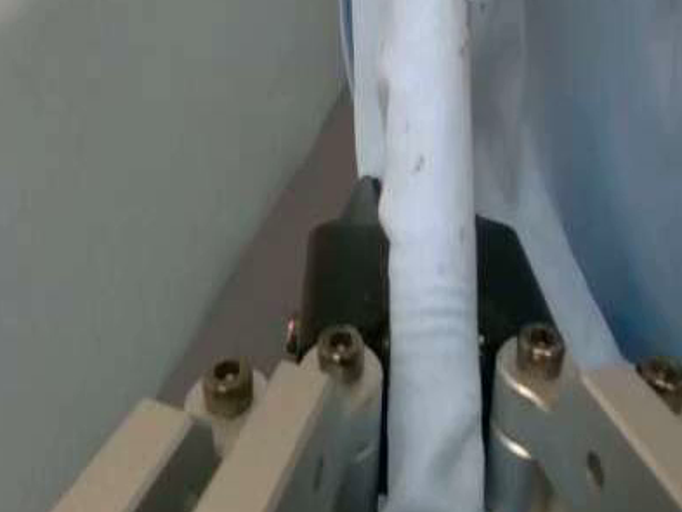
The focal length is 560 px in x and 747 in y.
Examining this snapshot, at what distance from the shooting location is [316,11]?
0.844 meters

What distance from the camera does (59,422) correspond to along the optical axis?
645 millimetres

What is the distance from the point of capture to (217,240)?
0.769 metres

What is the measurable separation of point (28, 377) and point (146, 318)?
0.450 ft

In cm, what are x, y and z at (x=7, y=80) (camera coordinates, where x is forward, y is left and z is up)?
(56.5, 33.9, 13.4)

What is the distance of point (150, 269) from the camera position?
27.59 inches

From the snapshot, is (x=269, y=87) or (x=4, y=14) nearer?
(x=4, y=14)

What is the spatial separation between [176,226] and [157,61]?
155 mm

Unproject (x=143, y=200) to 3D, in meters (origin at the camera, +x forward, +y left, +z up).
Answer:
(0.689, 0.242, 0.052)

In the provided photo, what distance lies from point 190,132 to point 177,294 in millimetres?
157

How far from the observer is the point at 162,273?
2.338 ft

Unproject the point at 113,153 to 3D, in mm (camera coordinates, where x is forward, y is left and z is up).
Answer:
(655, 266, 90)

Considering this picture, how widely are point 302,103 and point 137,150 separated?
0.244 m

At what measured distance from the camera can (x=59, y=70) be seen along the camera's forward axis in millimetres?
601

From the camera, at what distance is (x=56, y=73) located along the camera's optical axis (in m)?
0.599

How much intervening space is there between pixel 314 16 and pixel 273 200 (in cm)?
22.2

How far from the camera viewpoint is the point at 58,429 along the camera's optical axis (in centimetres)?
64.3

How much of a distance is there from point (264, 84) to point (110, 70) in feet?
0.723

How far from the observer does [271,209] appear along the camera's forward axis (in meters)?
0.810
